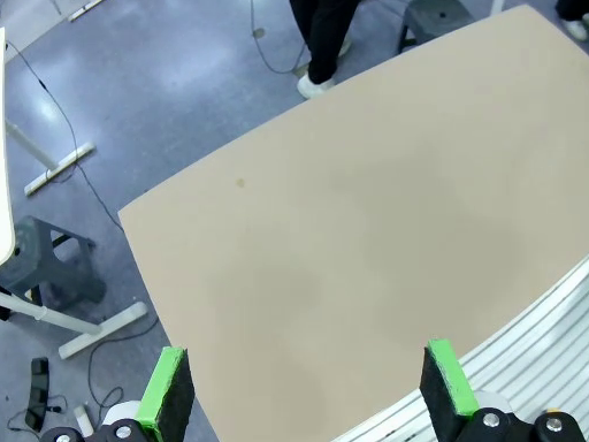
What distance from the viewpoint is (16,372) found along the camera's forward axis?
165.9 cm

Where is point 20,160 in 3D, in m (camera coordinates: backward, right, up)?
(-2.187, -1.702, 0.392)

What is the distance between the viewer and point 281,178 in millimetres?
813

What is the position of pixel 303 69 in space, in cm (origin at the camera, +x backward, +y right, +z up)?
(-208.5, 4.1, 79.0)

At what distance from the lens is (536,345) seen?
0.733 meters

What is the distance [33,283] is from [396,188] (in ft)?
4.726

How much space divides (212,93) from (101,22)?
1361mm

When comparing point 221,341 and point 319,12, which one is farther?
point 319,12

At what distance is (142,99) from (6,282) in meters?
1.256

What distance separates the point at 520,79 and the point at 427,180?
1.239 ft

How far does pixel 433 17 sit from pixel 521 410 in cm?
152.8

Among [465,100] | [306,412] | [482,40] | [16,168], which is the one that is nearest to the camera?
[306,412]

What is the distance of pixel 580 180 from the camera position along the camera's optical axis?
719mm

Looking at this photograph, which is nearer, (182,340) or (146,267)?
(182,340)

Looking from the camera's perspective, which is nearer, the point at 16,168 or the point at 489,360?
the point at 489,360

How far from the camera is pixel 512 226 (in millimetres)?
704

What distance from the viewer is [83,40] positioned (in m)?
2.562

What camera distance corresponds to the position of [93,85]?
2325 millimetres

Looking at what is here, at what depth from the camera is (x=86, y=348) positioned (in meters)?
1.665

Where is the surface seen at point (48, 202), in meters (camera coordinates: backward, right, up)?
(-2.014, -1.344, 0.117)

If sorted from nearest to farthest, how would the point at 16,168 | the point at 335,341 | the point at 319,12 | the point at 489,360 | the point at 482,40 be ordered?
the point at 335,341
the point at 489,360
the point at 482,40
the point at 319,12
the point at 16,168

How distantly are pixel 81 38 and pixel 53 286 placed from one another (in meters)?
1.861

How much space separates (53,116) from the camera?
2.279 m
